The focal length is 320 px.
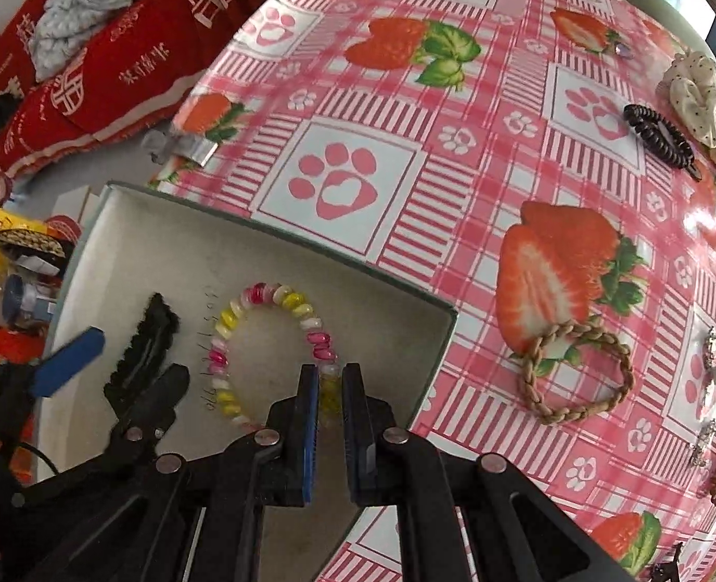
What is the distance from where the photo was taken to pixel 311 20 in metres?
0.194

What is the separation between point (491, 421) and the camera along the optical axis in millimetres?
122

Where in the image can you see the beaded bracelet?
[268,350]

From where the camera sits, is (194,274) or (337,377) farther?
(194,274)

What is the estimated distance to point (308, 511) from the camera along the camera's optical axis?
0.121 meters

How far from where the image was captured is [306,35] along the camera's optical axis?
18.9 cm

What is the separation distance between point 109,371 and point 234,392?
0.339ft

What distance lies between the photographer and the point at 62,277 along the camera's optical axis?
448mm

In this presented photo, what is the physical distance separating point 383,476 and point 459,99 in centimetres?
18.3

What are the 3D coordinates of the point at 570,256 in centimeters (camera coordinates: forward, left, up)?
(12.8, -10.2, 1.6)

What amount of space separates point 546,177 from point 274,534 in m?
0.225

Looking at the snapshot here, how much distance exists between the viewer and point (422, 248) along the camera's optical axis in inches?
5.60

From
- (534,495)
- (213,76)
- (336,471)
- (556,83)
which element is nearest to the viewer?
(534,495)

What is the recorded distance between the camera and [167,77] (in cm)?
67.8

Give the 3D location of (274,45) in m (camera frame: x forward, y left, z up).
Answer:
(0.193, 0.061, 0.196)

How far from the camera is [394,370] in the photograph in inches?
5.02

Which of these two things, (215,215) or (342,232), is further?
(342,232)

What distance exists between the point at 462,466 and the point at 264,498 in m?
0.048
